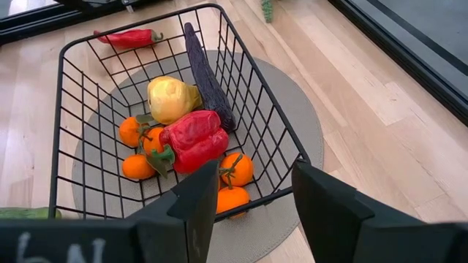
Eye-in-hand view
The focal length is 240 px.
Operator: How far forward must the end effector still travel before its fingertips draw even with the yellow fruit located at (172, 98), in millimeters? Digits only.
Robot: 220
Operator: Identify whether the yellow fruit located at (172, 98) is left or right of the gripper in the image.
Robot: left
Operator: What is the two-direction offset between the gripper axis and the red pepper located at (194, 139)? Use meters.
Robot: left 0.060, down 0.055
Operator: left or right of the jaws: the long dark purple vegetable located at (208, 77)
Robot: left
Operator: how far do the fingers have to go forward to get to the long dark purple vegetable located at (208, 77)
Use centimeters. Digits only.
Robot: 25.4
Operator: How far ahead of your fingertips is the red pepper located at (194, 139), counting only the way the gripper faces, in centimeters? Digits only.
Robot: 17.0
